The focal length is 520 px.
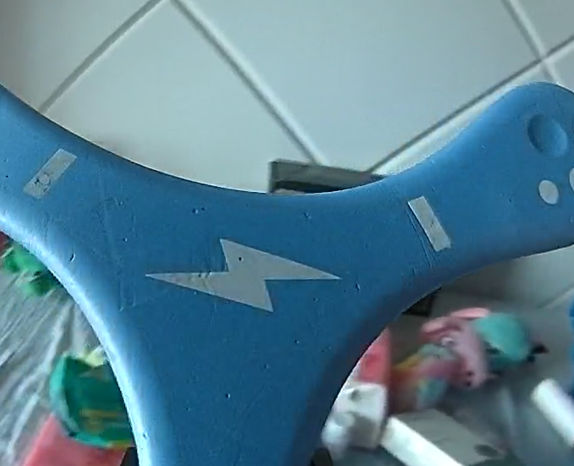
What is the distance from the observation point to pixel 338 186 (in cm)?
73.6

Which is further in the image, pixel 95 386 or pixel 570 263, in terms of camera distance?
pixel 570 263

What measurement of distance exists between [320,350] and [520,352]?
24.75 inches

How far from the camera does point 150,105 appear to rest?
786mm

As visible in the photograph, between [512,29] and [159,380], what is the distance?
83.8 cm

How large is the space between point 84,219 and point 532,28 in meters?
0.846

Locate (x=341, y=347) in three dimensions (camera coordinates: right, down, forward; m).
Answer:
(0.012, 0.024, 0.109)

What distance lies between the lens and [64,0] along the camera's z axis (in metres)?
0.711

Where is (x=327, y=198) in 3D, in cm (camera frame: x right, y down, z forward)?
(1.0, -0.8, 12.3)

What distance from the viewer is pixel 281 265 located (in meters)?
0.112

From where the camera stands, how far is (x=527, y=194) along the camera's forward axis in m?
0.136

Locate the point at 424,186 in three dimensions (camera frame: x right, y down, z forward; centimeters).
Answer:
(3.5, -1.3, 13.1)

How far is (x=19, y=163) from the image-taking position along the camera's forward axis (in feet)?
0.357

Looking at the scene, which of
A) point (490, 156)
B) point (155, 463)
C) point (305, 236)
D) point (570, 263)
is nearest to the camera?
point (155, 463)

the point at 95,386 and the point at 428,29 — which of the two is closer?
the point at 95,386

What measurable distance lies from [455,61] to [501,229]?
72.2cm

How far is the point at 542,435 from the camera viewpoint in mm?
564

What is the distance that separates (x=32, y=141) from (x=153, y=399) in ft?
0.221

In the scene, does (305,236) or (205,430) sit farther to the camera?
(305,236)

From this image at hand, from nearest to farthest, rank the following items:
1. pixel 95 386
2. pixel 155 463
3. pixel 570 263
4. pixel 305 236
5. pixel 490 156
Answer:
1. pixel 155 463
2. pixel 305 236
3. pixel 490 156
4. pixel 95 386
5. pixel 570 263

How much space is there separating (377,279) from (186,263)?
0.043 metres

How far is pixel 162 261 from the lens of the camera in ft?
0.348

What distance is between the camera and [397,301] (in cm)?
11.7
